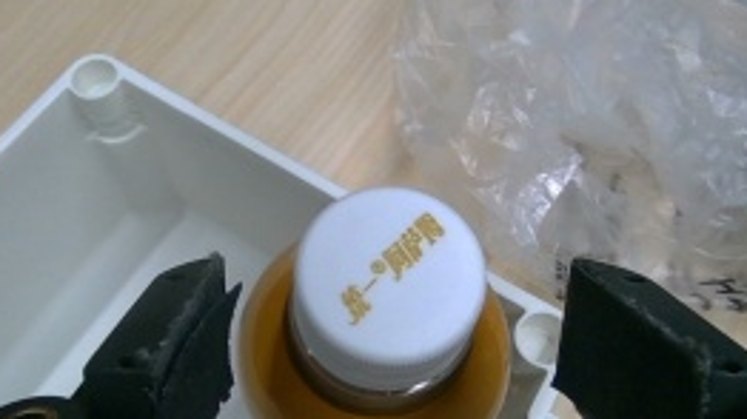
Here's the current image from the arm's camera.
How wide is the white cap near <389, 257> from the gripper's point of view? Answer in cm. Around 2.9 centimetres across.
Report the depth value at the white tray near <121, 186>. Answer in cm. Approximately 26.0 centimetres.
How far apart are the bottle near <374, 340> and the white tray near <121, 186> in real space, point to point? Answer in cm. Roughly 20.2 centimetres.
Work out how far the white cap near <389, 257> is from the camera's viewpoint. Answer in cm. That's 9.4 centimetres.
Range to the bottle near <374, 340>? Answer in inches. The camera is 3.5 inches from the bottle near <374, 340>.
